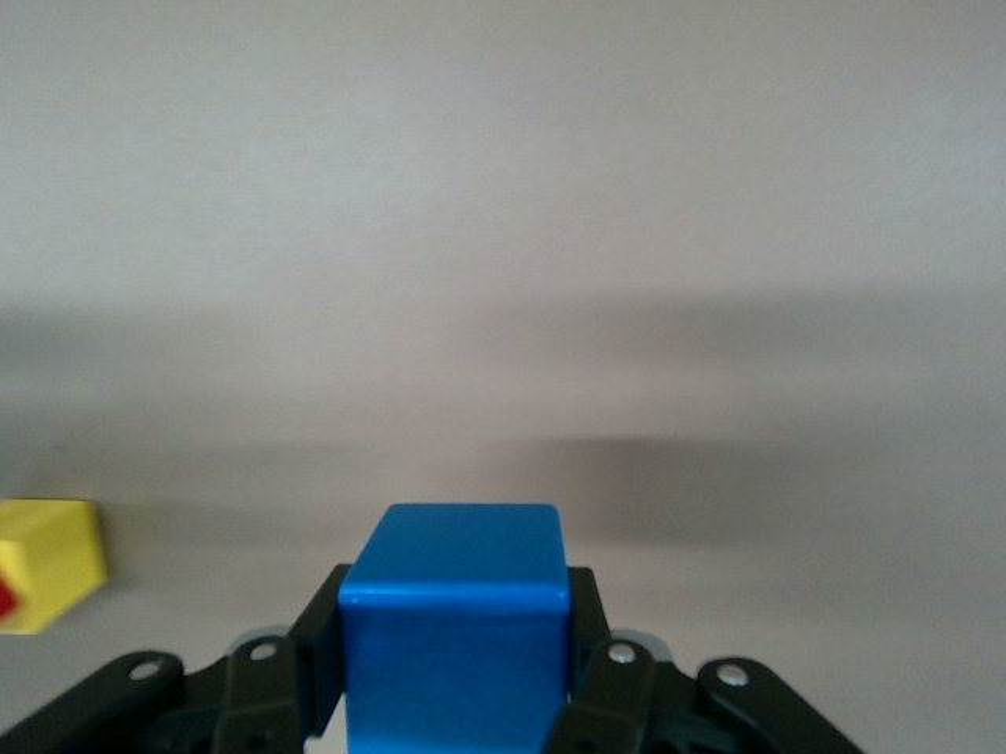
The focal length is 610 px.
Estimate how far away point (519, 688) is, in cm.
12.9
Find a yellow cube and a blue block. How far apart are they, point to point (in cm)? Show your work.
Yellow cube: pixel (51, 538), depth ≈ 29.8 cm
Blue block: pixel (456, 589), depth ≈ 12.8 cm
Difference in the image plane ≈ 21.8 cm
Depth difference = 29.8 − 12.8 = 17.0 cm
Total distance = √(difference in the image plane² + depth difference²) = √(21.8² + 17.0²) = 27.6 cm
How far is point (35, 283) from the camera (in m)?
0.299
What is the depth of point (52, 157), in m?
0.285
